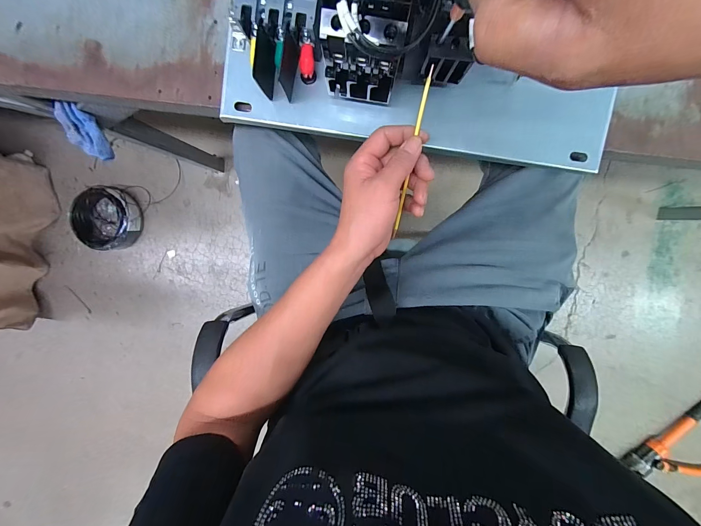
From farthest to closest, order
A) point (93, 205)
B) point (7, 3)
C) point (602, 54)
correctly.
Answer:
point (93, 205), point (7, 3), point (602, 54)

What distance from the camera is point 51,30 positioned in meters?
0.35

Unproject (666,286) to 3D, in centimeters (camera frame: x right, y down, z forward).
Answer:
(100.4, 7.5, 95.7)

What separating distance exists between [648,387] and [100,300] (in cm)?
183.7

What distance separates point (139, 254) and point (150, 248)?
0.04m

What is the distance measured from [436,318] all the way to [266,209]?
30.2cm

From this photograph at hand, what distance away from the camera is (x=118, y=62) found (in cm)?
34.5

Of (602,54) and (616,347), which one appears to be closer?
(602,54)

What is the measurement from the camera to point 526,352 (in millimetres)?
454

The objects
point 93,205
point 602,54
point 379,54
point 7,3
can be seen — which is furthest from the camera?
point 93,205

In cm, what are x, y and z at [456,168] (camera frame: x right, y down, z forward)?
(33.1, -29.4, 93.6)

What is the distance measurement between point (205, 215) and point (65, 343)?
0.69m

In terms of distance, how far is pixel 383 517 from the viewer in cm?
18.0

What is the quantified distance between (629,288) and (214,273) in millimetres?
1345

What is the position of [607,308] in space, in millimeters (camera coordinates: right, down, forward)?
(831, 146, 975)

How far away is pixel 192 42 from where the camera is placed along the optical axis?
343 millimetres

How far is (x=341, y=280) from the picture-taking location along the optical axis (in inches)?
12.13

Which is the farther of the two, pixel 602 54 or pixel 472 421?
pixel 472 421

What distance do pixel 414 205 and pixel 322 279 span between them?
0.409 feet

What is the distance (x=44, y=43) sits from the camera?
348 mm

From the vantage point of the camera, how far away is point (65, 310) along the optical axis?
3.330ft

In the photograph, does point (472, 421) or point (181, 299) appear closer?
point (472, 421)

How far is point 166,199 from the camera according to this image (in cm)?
97.7
